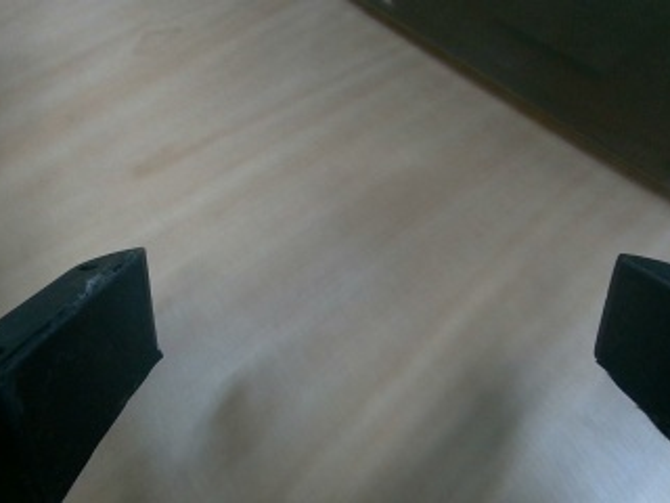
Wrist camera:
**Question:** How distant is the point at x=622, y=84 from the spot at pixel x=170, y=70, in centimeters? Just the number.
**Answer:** 16.9

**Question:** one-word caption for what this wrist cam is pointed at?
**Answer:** Tabletop

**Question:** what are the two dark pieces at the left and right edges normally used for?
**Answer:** They're gripper fingers, used to grasp and hold objects.

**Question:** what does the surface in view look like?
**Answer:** pale, streaky wood grain

